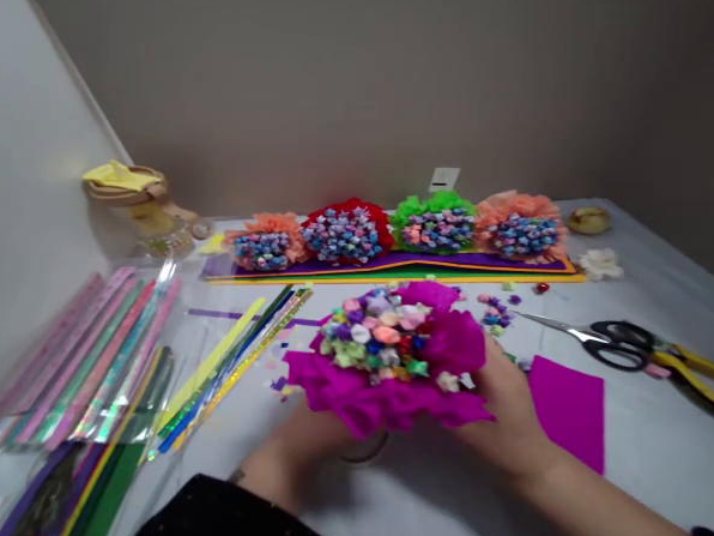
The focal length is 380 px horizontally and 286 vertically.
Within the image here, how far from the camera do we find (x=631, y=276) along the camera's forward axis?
1.663 ft

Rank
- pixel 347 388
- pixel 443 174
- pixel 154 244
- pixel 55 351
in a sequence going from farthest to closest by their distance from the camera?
1. pixel 443 174
2. pixel 154 244
3. pixel 55 351
4. pixel 347 388

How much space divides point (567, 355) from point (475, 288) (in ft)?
0.436

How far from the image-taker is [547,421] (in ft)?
1.235

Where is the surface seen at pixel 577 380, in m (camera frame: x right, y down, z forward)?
(0.214, 0.142, 0.402)

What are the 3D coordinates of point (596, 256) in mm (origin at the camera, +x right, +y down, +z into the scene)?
(313, -23, 508)

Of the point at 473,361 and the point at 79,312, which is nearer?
the point at 473,361

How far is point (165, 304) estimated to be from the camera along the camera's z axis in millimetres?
479

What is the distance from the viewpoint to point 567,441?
14.33 inches

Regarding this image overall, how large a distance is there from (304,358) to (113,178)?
0.401 metres

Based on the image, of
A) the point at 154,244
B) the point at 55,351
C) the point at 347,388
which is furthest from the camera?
the point at 154,244

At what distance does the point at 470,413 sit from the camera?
0.218 meters

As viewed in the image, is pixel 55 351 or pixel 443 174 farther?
pixel 443 174

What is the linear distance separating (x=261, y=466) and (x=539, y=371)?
280 millimetres

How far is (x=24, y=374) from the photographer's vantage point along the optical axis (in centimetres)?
40.0

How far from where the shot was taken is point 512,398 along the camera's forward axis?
26.7cm

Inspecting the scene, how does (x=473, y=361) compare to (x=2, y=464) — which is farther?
(x=2, y=464)

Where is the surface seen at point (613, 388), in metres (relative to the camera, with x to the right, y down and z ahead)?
(0.244, 0.148, 0.395)

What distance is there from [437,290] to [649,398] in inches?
10.00

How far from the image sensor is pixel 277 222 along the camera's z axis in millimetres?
498

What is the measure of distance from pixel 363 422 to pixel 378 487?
18.2 cm

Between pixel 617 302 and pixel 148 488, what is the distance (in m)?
0.537

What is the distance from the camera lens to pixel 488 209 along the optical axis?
0.512 m
